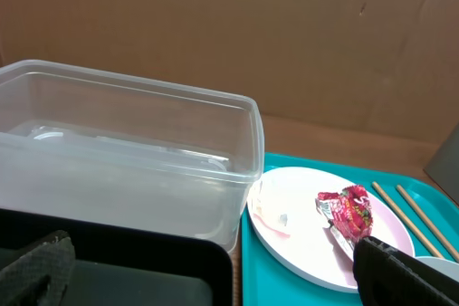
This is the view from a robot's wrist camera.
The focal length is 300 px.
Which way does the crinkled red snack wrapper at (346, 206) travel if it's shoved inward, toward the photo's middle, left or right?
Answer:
Left
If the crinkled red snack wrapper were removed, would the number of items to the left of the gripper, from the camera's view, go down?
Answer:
No
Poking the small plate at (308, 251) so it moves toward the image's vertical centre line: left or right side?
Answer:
Right
